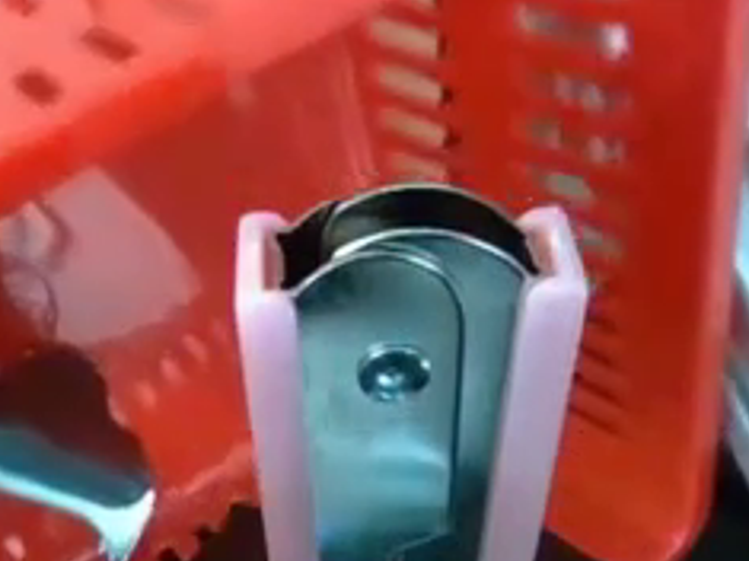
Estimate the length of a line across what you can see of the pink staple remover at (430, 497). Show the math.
Actual span ≈ 2.2 cm
Endpoints: (261, 505), (551, 492)
Span in the image = √((551 − 261)² + (505 − 492)²) = 290 px
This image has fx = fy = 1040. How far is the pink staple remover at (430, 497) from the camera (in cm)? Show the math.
Distance from the camera = focal length × actual span ÷ span in the image = 1040 × 2.2 ÷ 290 = 7.9 cm
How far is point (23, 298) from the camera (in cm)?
14.4
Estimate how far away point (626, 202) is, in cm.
12.5
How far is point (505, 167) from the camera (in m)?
0.14
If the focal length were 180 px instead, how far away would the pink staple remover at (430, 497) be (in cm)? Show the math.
Distance from the camera = focal length × actual span ÷ span in the image = 180 × 2.2 ÷ 290 = 1.4 cm
